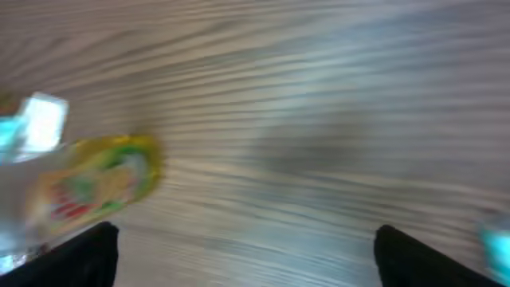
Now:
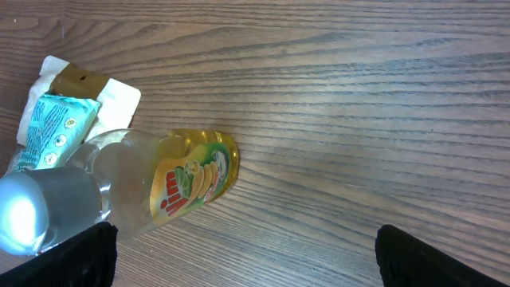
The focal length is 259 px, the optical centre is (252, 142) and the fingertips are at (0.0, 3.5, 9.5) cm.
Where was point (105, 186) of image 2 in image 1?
out of view
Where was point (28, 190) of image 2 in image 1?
out of view
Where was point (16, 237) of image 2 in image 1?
out of view
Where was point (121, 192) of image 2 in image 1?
out of view
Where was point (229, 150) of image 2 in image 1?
[150, 150]
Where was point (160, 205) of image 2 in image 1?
[50, 216]
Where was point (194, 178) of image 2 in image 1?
[93, 184]
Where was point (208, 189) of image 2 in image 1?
[122, 191]
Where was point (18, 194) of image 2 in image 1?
out of view
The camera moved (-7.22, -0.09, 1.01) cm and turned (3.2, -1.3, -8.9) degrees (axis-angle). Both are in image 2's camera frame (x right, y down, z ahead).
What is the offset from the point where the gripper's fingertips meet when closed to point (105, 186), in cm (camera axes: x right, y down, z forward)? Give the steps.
In image 1: out of view, so can't triangulate
Depth ≈ 11.5 cm
Right of the camera = (x - centre x) × depth / focal length = (105 - 252) × 11.5 / 259 = -6.5 cm
Down from the camera = (y - centre y) × depth / focal length = (186 - 142) × 11.5 / 259 = 2.0 cm
Offset = (right, down, depth) - fingertips = (-6.5, 2.0, 11.5) - (0.0, 3.5, 9.5) = (-6.5, -1.5, 2.0) cm
Between the fingers? no
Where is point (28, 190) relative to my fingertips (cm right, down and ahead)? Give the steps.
In image 1: out of view, so can't triangulate
Depth ≈ 9.1 cm
Right of the camera = (x - centre x) × depth / focal length = (28 - 252) × 9.1 / 259 = -7.9 cm
Down from the camera = (y - centre y) × depth / focal length = (190 - 142) × 9.1 / 259 = 1.7 cm
Offset = (right, down, depth) - fingertips = (-7.9, 1.7, 9.1) - (0.0, 3.5, 9.5) = (-7.9, -1.8, -0.4) cm
Between the fingers? no
